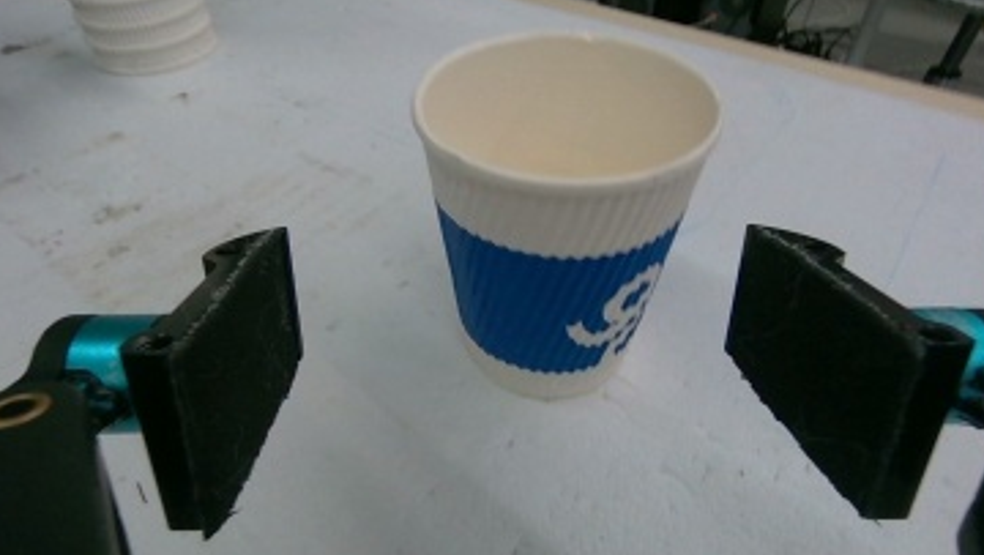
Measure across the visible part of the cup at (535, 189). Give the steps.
Actual size ≈ 10.4 cm
Endpoints: (468, 351), (598, 39)
Size in pixels = √((598 - 468)² + (351 - 39)²) = 338 px
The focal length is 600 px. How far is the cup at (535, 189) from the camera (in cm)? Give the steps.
Distance = focal length · actual size / size in pixels = 600 · 10.4 / 338 = 18.5 cm
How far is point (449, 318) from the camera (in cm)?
22.0
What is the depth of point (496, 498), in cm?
17.0
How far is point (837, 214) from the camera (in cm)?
25.4
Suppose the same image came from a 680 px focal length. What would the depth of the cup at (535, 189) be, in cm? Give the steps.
Distance = focal length · actual size / size in pixels = 680 · 10.4 / 338 = 20.9 cm
